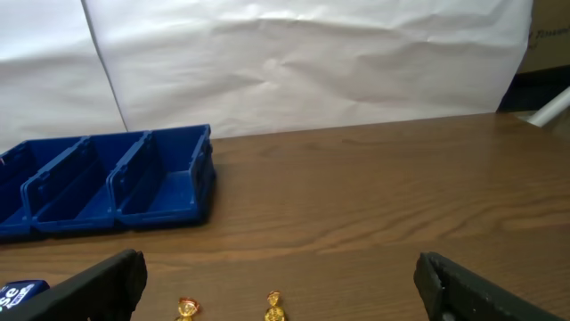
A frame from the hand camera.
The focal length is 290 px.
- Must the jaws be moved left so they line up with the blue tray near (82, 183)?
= Yes.
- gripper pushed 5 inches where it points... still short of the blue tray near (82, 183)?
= Yes.
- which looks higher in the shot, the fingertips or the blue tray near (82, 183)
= The blue tray near (82, 183).
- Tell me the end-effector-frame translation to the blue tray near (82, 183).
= Left 11.9 inches / down 6.1 inches / forward 11.2 inches.
